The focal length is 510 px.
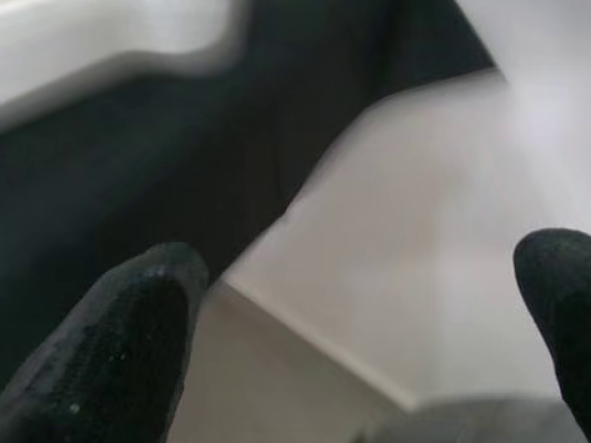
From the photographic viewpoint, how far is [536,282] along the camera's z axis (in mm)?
90

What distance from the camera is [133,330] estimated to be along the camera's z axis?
0.244 feet

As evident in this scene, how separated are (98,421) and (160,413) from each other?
1.5 centimetres

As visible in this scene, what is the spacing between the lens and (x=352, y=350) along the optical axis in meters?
0.870

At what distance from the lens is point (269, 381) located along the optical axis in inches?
34.76

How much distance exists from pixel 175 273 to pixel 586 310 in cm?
6.7

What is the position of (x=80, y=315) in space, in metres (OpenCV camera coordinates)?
(-0.031, 0.013, 0.076)

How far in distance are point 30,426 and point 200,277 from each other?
0.142 ft

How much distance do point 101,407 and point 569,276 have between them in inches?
2.82

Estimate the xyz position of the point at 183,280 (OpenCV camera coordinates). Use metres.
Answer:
(-0.020, 0.010, 0.091)

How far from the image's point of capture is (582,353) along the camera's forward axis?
7.8cm

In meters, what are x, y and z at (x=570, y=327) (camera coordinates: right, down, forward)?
(0.045, 0.017, 0.080)

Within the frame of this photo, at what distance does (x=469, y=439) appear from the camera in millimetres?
338

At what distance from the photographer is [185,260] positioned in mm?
93

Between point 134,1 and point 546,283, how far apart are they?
6.91 inches

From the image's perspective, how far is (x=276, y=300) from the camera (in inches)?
34.73

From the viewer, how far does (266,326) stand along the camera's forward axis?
92.2 centimetres

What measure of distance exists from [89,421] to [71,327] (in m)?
0.015
